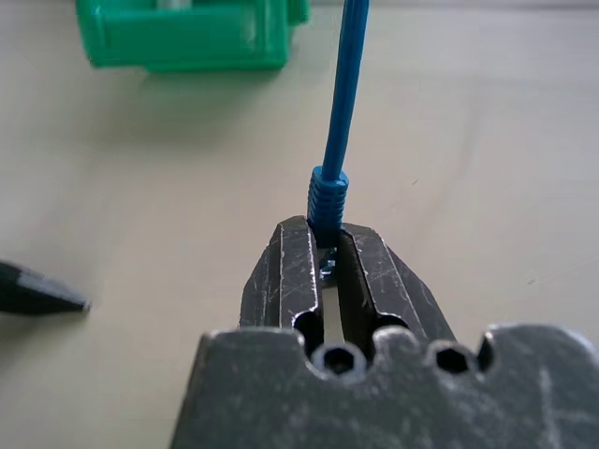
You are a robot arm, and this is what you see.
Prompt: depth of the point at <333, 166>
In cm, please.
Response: 8.0

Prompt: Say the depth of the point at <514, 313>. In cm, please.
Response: 14.0

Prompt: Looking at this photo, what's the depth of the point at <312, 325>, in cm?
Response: 6.3

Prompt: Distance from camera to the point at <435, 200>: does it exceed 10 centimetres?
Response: Yes.

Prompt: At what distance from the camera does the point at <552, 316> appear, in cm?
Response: 13.7

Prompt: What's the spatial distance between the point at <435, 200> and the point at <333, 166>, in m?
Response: 0.106

